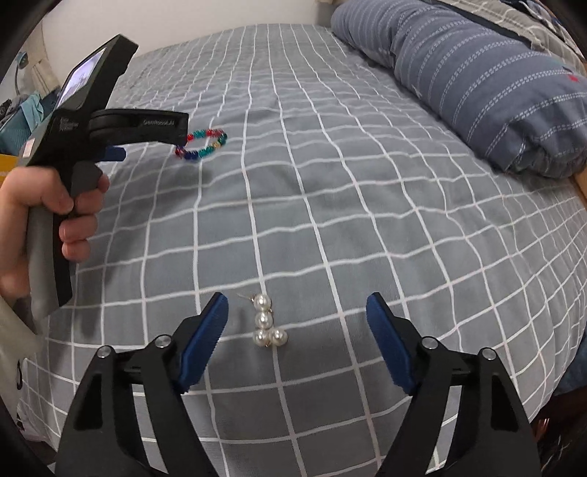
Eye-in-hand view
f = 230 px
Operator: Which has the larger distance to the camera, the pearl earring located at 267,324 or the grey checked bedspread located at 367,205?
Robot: grey checked bedspread
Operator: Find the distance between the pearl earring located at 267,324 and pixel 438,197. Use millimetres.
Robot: 195
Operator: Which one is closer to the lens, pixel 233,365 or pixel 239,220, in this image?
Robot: pixel 233,365
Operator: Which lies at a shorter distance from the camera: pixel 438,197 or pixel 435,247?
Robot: pixel 435,247
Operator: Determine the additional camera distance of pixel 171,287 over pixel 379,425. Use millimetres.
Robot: 46
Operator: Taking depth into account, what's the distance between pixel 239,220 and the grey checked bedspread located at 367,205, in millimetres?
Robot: 108
